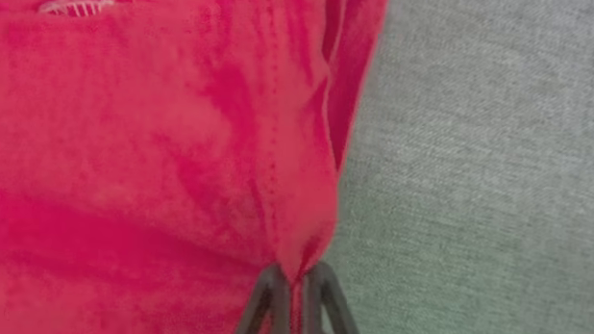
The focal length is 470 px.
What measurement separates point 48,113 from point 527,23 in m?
0.141

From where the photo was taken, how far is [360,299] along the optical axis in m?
0.132

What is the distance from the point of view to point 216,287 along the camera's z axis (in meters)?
0.125

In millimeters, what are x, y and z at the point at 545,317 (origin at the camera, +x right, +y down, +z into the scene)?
(70, 42, 131)

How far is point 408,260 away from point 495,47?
0.067 m

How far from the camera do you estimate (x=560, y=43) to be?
0.141 m

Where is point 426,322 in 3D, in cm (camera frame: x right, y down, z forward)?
(3.6, 4.4, 13.1)

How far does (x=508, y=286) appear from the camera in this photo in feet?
0.432

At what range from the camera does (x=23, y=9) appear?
13.4 cm

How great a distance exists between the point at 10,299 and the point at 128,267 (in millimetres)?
35

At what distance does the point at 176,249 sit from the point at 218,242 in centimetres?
1.2

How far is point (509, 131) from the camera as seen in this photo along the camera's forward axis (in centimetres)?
13.6

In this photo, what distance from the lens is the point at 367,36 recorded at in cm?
13.1

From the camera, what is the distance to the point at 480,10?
0.142 m

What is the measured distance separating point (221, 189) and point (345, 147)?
3.5cm

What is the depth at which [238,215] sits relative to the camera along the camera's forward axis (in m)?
0.124

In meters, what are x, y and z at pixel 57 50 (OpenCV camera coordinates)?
(-0.068, -0.033, 0.133)

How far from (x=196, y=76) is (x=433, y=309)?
92mm
